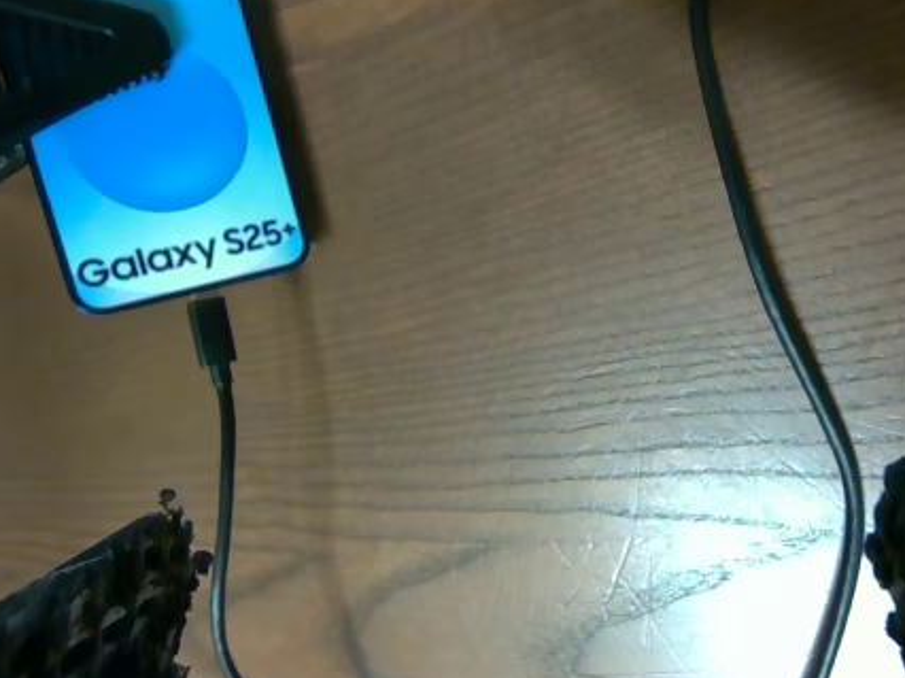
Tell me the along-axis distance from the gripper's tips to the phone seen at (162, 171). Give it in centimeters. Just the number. 14.7
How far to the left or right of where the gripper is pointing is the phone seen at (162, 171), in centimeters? 11.1 to the left
